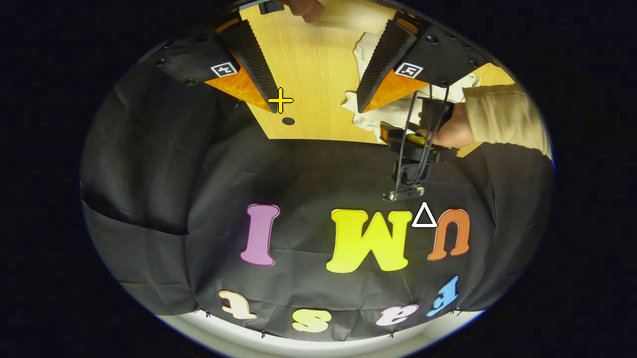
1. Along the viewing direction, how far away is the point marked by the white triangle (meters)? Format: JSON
{"result_m": 0.632}
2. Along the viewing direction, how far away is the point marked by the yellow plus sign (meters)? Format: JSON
{"result_m": 0.532}
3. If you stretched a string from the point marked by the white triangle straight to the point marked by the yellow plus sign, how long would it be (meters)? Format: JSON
{"result_m": 0.843}
